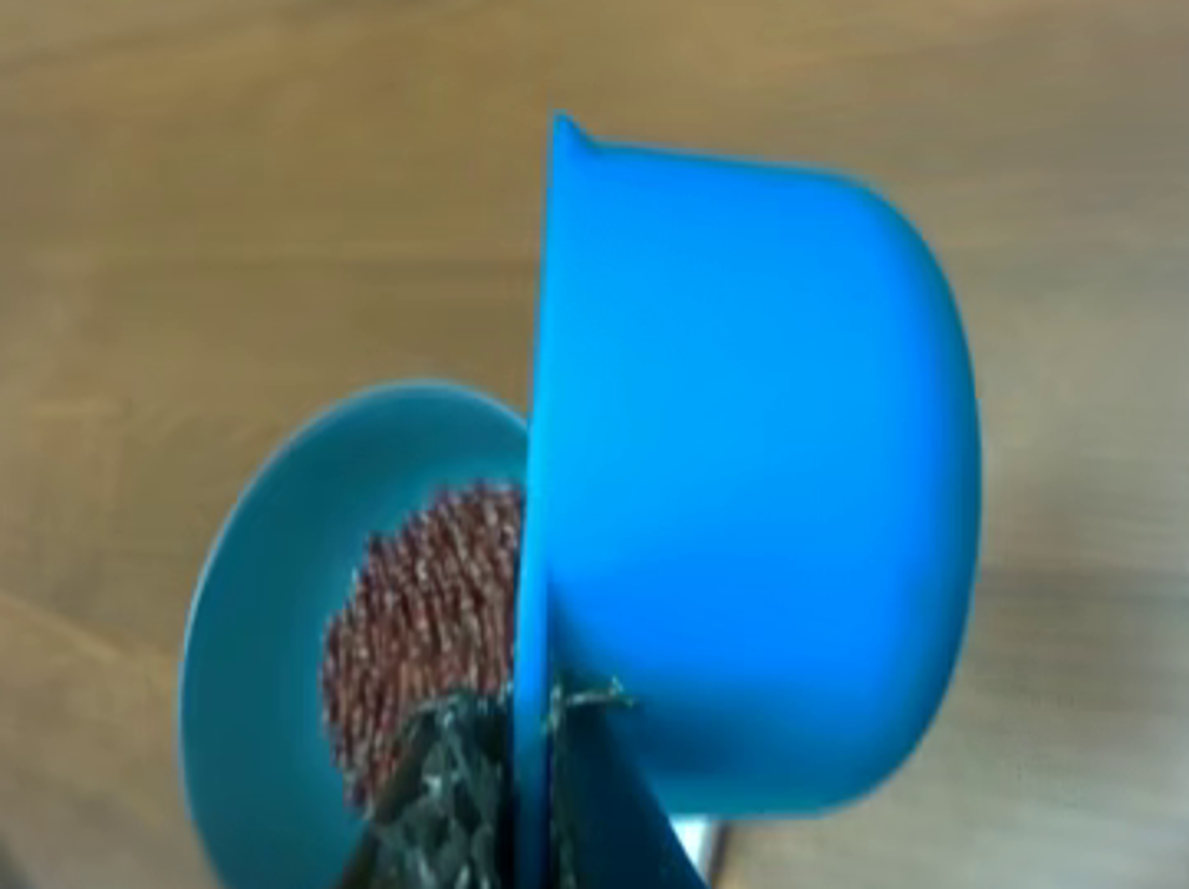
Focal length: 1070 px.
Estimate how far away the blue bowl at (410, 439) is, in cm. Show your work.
Actual span ≈ 16.1 cm
Opposite edges: (210, 856), (427, 383)
Apparent span = √((427 − 210)² + (856 − 383)²) = 520 px
Depth = focal length × actual span ÷ apparent span = 1070 × 16.1 ÷ 520 = 33.1 cm
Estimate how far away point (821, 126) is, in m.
0.416
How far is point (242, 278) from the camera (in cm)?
58.9
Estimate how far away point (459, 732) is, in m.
0.081
